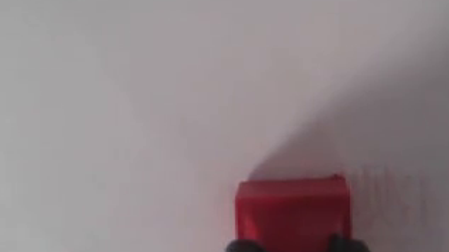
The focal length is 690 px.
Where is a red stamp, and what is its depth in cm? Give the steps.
Position in the image: (291, 213)
Edges: (237, 237), (350, 230)
Size in the image = sqrt((350 - 237)**2 + (237 - 230)**2) = 113 px
Actual size ~ 2.0 cm
Distance from the camera = focal length * actual size / size in the image = 690 * 2.0 / 113 = 12.2 cm
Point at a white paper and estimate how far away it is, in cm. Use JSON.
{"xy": [132, 152], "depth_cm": 12.6}
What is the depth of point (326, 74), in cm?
12.4
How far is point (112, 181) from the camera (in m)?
0.13
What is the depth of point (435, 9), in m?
0.12
